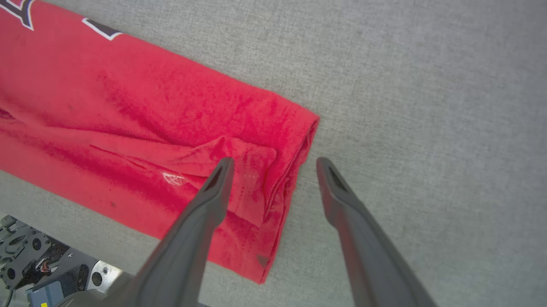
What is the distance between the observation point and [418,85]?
5.30 inches

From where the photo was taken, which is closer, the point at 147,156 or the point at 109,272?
the point at 147,156

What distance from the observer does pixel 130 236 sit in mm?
168

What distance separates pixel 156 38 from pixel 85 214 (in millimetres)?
158

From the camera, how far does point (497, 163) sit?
131mm

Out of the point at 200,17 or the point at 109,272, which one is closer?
the point at 200,17

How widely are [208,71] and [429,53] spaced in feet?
0.49

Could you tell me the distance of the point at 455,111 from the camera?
0.13m

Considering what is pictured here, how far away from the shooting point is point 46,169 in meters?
0.15

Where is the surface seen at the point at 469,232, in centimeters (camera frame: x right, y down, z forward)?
(13.2, 5.5, 13.3)

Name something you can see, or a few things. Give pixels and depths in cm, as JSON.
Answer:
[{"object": "small white logo", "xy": [172, 179], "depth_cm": 14.7}]

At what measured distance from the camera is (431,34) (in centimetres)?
13.4

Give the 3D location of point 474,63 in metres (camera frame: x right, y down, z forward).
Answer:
(0.135, -0.058, 0.132)

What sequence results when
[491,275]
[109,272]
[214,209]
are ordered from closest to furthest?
[214,209] → [491,275] → [109,272]

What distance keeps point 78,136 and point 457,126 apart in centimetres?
26.7

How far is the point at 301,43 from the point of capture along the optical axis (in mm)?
140

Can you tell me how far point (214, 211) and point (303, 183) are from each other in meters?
0.08

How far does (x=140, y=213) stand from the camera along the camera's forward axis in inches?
5.80
